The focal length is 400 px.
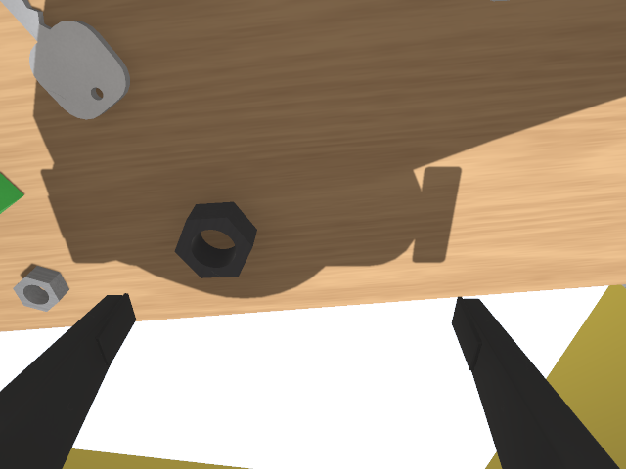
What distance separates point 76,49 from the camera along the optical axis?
0.126m

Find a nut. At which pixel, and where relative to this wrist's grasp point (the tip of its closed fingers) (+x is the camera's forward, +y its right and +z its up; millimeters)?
(210, 255), offset (25, -34, 16)

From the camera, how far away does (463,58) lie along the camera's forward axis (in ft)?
0.426

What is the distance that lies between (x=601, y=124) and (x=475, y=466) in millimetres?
205

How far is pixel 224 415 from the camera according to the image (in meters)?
0.221

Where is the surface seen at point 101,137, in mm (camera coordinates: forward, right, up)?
(144, -75, 35)

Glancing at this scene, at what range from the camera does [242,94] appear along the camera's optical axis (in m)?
0.136

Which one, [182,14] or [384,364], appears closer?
[182,14]

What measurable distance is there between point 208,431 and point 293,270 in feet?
0.401

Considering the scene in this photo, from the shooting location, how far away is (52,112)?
0.457 feet

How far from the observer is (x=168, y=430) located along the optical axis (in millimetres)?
227

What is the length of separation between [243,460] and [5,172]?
0.645 ft

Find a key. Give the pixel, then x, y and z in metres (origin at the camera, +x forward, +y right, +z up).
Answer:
[72,63], at (0.128, -0.076, 0.055)

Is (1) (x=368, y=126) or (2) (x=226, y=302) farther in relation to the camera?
(2) (x=226, y=302)

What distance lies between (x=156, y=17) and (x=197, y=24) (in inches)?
0.50

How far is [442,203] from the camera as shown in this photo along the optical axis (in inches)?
6.12

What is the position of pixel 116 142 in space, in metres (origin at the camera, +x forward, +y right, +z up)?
(0.144, -0.070, 0.033)

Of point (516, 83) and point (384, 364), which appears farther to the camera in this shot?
point (384, 364)

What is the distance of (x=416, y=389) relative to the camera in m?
0.209
